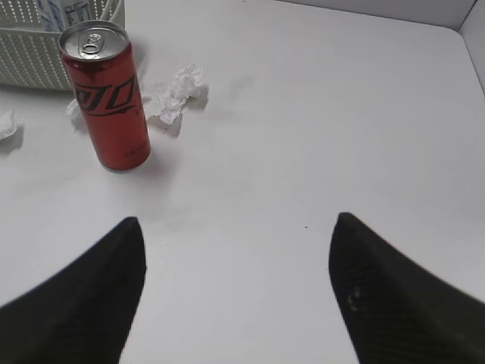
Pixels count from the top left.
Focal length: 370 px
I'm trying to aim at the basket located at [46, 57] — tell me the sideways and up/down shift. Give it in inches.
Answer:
Left by 8.0 inches, up by 0.6 inches.
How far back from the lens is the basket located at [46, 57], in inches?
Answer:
Roughly 16.0 inches.
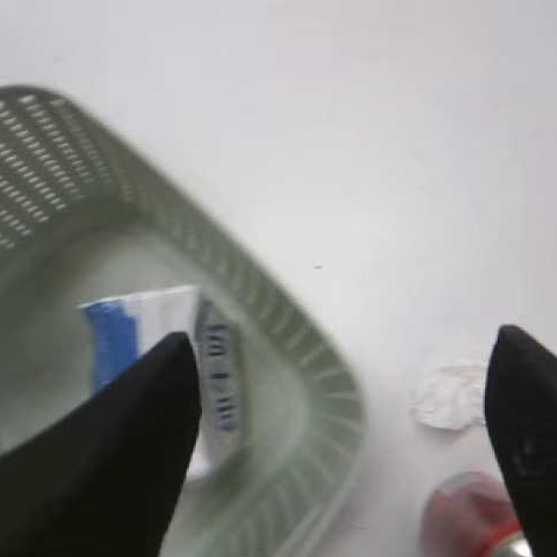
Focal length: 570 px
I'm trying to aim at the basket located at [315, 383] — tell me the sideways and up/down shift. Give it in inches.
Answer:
Left by 0.6 inches, down by 5.3 inches.
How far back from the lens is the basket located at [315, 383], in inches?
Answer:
Roughly 13.3 inches.
